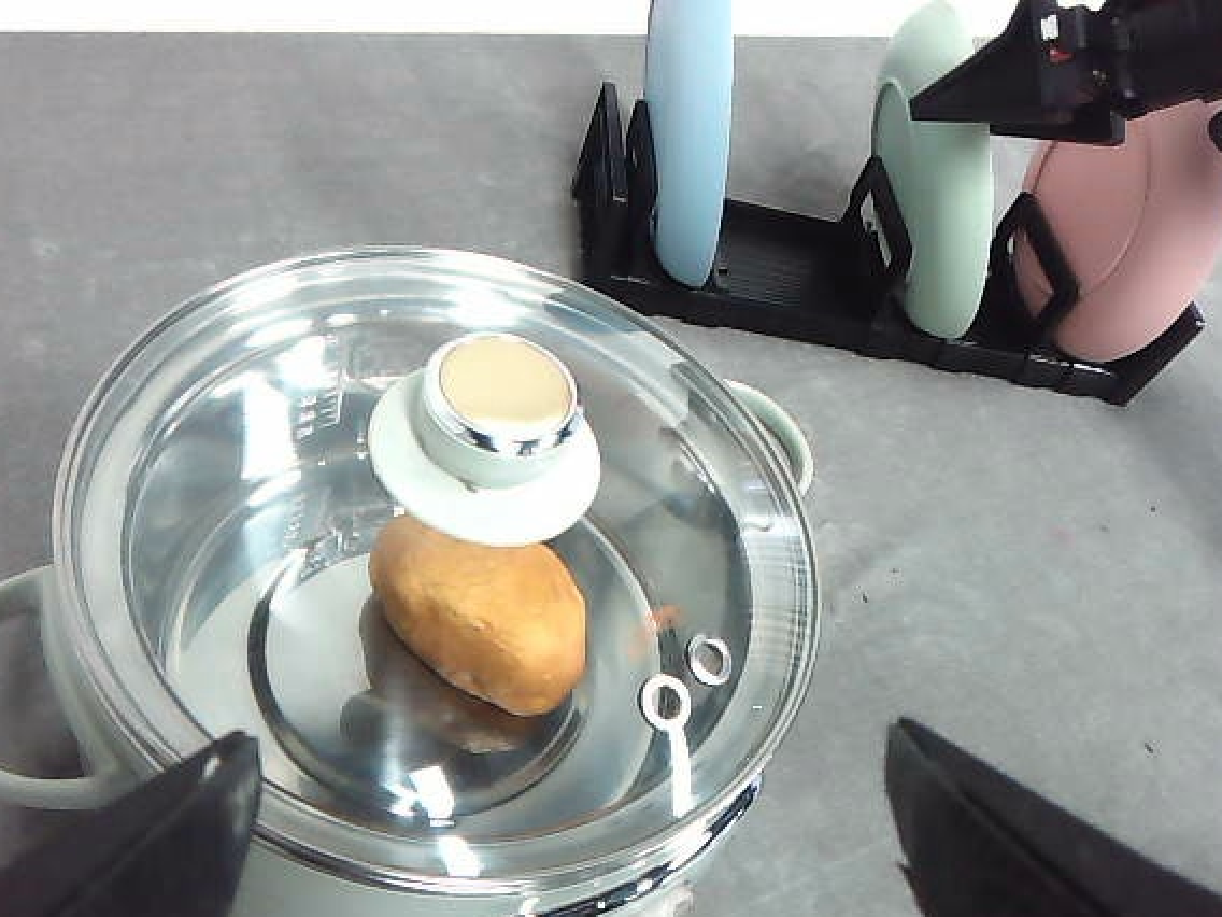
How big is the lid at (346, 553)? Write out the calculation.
Actual size ≈ 23.9 cm
Edge pixels: (58, 501), (813, 638)
Size in the image = sqrt((813 - 58)^2 + (638 - 501)^2) = 767 px
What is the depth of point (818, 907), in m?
0.422
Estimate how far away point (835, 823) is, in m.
0.448
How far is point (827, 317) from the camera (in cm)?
64.2
